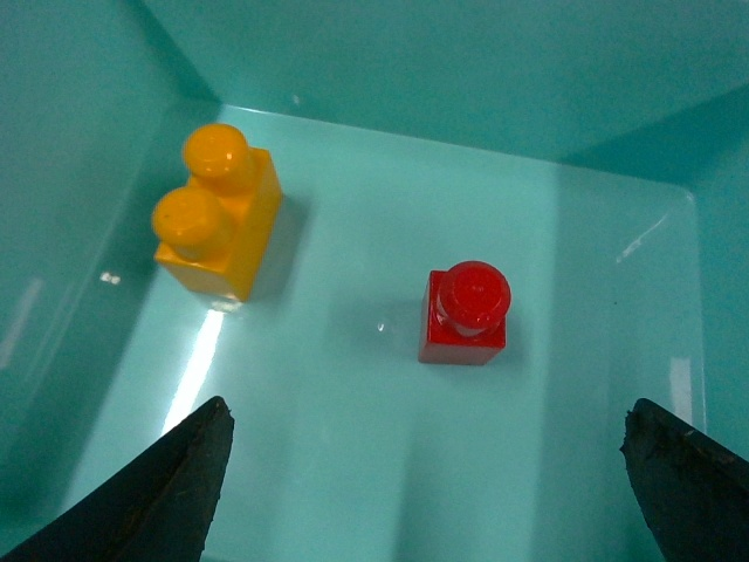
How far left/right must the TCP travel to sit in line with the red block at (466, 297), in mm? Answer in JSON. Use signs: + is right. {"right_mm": 23}
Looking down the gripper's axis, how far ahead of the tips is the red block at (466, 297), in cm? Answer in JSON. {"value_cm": 8.1}
